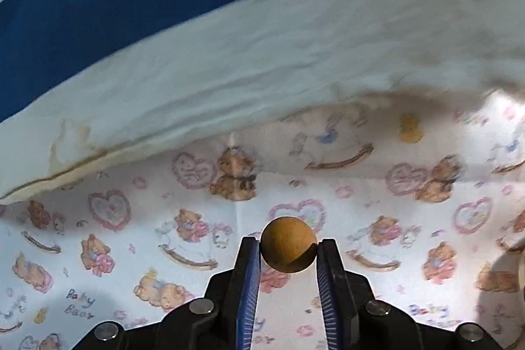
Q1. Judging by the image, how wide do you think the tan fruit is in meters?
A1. 0.022

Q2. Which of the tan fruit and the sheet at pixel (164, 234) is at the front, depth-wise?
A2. tan fruit

